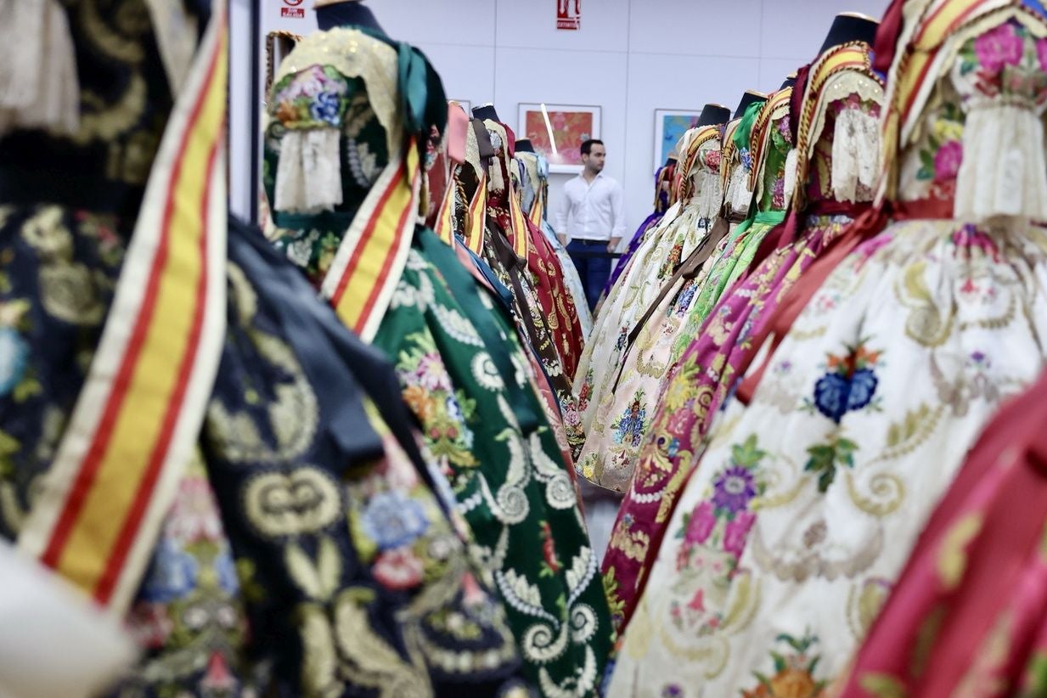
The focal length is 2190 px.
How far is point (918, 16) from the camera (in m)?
3.588
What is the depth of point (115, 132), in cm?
265.4
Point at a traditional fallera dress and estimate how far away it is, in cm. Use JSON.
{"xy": [452, 373], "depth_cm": 389.0}
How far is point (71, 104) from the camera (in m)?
2.606
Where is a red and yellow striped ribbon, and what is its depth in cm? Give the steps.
Location: (376, 248)
Edge pixels: (348, 326), (413, 137)
Span in the image = sqrt((413 - 348)**2 + (326 - 137)**2) = 200 px
True span ~ 35.7 cm
Distance = focal length * true span / span in the image = 2190 * 35.7 / 200 = 390.9 cm
